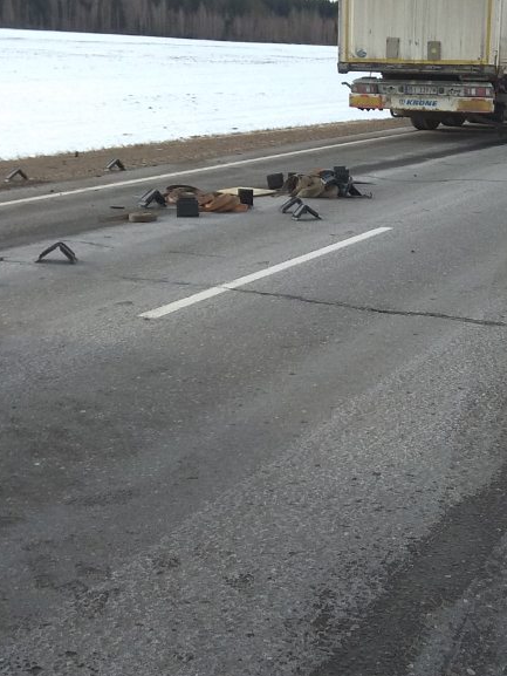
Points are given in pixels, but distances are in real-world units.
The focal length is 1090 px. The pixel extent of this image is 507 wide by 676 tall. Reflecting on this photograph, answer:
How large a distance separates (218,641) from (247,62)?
6489 cm

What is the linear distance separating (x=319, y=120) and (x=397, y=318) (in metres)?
20.4

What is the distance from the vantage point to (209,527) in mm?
4104

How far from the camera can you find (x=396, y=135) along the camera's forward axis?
20407mm

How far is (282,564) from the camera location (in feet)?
12.6

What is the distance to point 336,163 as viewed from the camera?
613 inches

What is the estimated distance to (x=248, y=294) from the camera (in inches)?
299

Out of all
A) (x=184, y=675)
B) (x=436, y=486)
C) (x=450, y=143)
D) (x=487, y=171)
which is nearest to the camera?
(x=184, y=675)

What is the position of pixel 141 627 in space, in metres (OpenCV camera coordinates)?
(-0.34, 0.89, 3.44)

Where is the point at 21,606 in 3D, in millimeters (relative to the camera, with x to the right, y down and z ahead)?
(-731, 849, 3559)

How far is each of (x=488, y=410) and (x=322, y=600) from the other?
2.06 m

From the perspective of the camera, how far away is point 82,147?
1907 centimetres

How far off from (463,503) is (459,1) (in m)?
14.3

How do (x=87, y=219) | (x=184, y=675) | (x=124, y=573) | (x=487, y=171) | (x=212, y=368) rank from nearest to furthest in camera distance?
(x=184, y=675), (x=124, y=573), (x=212, y=368), (x=87, y=219), (x=487, y=171)

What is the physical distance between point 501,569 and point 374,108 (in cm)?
1536

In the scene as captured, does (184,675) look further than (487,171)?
No

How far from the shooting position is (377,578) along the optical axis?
3.73m

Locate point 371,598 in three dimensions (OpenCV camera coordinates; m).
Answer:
(0.39, 0.85, 3.60)

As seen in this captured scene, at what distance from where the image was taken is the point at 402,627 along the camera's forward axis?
3429mm

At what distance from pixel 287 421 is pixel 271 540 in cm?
126

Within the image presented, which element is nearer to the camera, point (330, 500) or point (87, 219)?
point (330, 500)

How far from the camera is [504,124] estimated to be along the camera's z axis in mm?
23045
